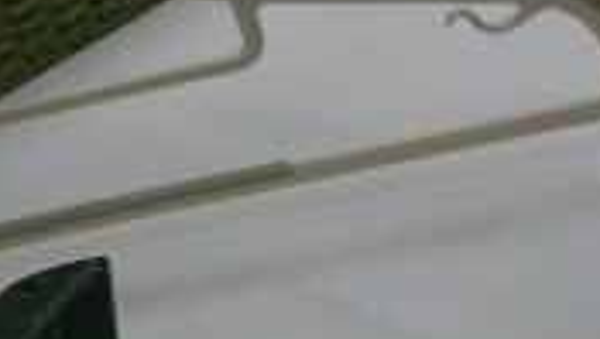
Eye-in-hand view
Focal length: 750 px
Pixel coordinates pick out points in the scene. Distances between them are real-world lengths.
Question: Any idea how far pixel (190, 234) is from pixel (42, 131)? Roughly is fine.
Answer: In the real scene, pixel (190, 234) and pixel (42, 131) are separated by 138 mm, point to point.

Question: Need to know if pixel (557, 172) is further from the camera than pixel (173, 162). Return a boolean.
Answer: False

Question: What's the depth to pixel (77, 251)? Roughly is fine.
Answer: The distance between the lens and pixel (77, 251) is 327 mm.

